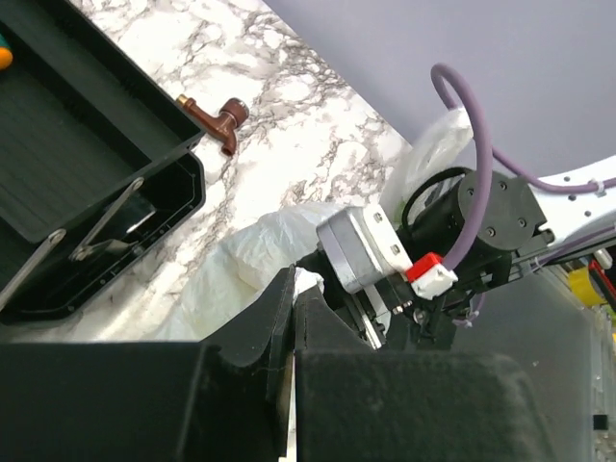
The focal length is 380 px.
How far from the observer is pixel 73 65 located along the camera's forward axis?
0.30 m

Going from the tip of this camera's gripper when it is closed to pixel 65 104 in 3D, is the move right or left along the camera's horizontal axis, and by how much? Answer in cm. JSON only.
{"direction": "left", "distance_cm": 17.4}

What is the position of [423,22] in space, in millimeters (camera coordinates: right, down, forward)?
(208, -391, 685)

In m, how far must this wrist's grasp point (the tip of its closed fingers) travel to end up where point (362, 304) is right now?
0.09

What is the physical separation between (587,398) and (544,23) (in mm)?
725

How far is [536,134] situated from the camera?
2.375ft

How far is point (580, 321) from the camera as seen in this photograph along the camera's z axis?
87.9 cm

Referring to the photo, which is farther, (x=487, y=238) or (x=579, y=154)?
(x=579, y=154)

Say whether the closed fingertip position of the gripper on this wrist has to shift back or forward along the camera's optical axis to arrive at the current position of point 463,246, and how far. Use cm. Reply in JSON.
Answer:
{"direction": "forward", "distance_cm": 6.4}

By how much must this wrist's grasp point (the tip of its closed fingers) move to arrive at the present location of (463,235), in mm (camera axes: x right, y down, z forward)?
(94, -19, 67)

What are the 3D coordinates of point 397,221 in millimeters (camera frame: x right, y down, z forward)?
(65, -10, 279)

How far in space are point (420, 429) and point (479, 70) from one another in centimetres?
80.1

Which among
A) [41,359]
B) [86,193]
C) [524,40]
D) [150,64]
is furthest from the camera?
[524,40]

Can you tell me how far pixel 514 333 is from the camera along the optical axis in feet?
2.40

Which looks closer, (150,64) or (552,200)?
(552,200)

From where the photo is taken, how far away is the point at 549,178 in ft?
1.05

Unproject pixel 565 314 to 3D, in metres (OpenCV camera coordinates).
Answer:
(0.586, 0.181, 0.858)

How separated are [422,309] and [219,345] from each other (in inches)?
22.97

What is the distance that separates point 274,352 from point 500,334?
751mm

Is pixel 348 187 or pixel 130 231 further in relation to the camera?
pixel 348 187

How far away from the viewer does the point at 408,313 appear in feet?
2.00

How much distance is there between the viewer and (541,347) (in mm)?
758

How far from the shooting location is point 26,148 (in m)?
0.25

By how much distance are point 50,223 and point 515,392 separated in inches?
10.95

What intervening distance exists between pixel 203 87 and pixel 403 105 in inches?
16.87

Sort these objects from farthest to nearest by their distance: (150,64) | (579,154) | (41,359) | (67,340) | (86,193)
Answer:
(579,154)
(150,64)
(67,340)
(86,193)
(41,359)

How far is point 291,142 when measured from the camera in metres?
0.63
